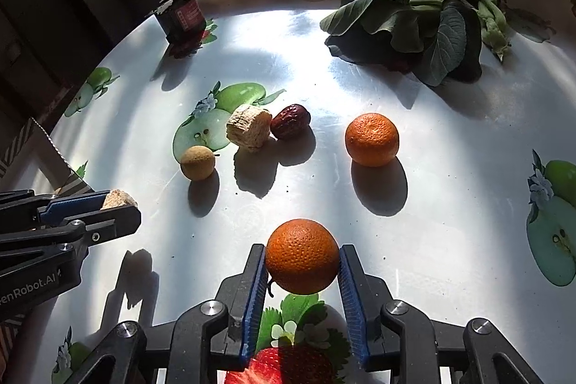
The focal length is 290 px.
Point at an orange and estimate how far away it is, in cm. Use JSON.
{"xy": [301, 258], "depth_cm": 10.3}
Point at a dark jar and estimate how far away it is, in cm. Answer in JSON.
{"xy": [178, 14], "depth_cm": 29.1}
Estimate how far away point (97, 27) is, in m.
1.25
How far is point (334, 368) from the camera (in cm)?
11.8
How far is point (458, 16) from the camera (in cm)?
17.1
